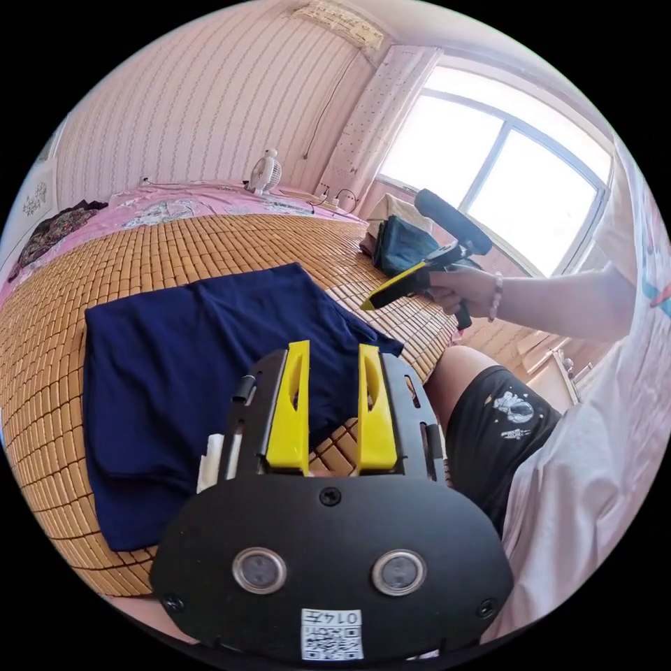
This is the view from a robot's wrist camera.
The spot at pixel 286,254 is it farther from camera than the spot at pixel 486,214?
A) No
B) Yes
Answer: A
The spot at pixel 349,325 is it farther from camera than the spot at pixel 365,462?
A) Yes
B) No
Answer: A
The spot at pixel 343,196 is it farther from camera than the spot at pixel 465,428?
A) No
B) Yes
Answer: B
